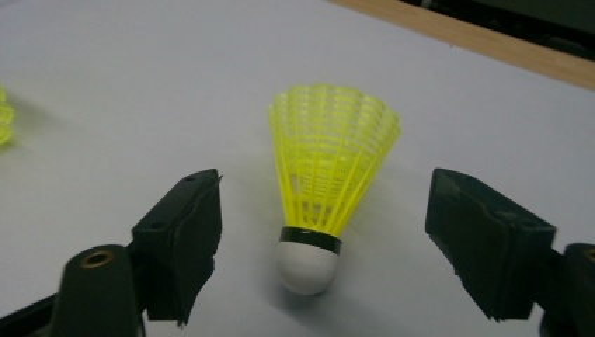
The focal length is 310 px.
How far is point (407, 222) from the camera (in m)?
0.159
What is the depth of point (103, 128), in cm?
18.4
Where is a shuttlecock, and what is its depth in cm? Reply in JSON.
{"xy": [326, 190], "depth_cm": 12.4}
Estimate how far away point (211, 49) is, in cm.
24.1
